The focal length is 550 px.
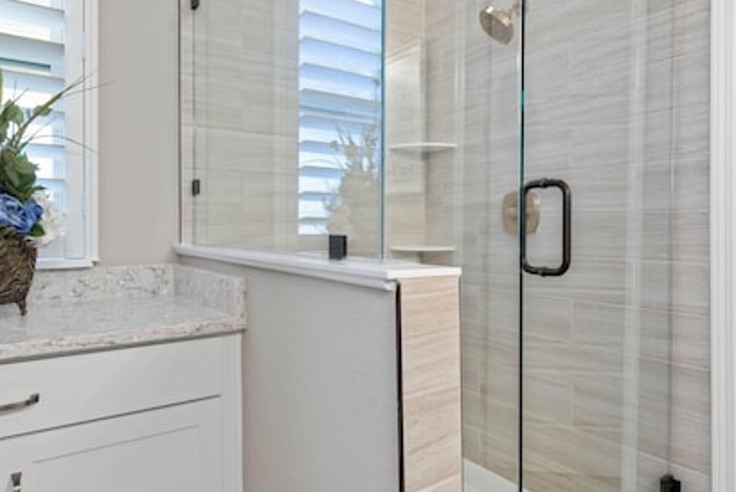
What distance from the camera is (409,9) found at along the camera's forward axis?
4.60ft

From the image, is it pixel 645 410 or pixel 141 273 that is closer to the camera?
pixel 645 410

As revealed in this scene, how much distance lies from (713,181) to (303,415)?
117cm

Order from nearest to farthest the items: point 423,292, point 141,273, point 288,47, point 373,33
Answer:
point 423,292
point 373,33
point 288,47
point 141,273

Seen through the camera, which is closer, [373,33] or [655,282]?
[373,33]

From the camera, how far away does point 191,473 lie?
4.61ft

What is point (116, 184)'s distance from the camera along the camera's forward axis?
179 cm

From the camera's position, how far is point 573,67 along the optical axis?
1.44 metres

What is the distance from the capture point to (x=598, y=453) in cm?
148

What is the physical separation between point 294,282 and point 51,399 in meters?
0.57

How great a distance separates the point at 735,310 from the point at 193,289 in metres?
1.52

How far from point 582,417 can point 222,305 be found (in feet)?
3.35

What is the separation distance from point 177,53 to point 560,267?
1450mm

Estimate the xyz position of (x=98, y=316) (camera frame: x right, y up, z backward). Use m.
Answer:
(-0.72, -0.19, -1.49)

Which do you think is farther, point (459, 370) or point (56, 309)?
point (56, 309)

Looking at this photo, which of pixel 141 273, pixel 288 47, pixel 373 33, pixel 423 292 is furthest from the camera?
pixel 141 273

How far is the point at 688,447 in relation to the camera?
1.48 m

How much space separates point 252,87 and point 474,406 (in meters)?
1.05

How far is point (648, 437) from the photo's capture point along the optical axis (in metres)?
1.52

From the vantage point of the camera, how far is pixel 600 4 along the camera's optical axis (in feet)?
4.72

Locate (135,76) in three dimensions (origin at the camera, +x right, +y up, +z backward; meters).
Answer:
(-0.77, 0.56, -1.83)

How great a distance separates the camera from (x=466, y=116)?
1608 millimetres

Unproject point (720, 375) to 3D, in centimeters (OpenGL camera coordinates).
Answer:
(91, -33, -139)
